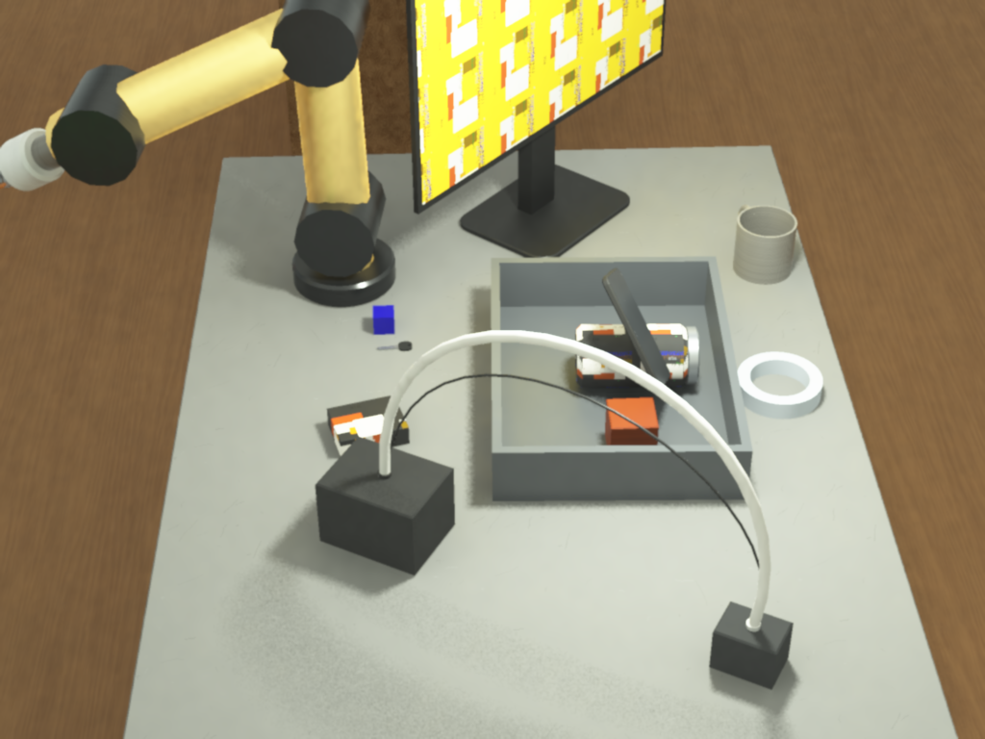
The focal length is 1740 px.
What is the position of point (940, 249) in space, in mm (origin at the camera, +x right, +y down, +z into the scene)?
(938, -251, 3639)

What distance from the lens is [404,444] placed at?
2.127 meters

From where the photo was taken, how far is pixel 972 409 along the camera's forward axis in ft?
10.562

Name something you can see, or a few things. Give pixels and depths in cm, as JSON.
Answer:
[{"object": "phone", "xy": [635, 326], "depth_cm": 210.3}]

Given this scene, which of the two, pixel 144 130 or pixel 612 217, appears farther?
pixel 612 217

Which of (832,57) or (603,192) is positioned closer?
(603,192)

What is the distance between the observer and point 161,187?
12.638 feet

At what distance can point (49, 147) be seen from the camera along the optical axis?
2.184 m

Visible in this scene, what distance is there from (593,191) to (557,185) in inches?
2.16

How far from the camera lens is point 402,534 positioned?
1915 millimetres

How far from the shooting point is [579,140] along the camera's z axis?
4.002 meters

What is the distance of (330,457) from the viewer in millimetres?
2110

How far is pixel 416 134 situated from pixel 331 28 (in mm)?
178

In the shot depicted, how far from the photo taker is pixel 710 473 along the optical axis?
2021 mm

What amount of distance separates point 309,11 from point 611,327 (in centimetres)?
53.7

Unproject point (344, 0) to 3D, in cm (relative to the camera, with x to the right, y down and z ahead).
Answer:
(-18.2, -45.4, 214.1)

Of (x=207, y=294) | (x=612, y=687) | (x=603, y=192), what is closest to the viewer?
(x=612, y=687)

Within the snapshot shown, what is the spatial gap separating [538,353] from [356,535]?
43.2 cm
